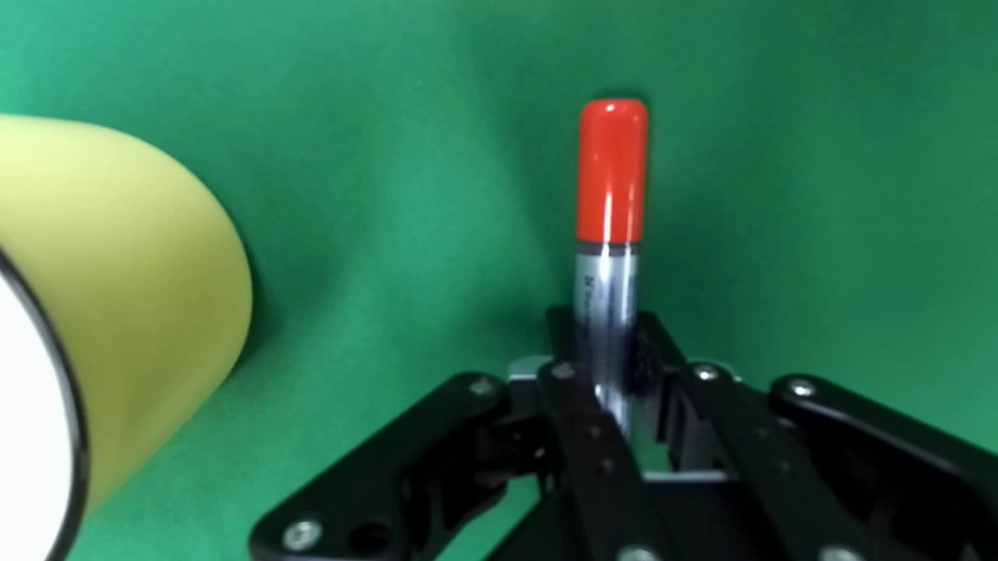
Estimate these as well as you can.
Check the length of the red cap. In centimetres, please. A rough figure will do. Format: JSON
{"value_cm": 4}
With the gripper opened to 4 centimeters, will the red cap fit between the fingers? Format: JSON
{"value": true}
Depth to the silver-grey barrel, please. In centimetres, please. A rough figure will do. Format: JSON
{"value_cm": 15}
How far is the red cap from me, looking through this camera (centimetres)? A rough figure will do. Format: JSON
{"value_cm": 15}
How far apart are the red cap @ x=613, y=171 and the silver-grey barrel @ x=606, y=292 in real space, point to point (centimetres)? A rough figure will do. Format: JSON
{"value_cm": 3}
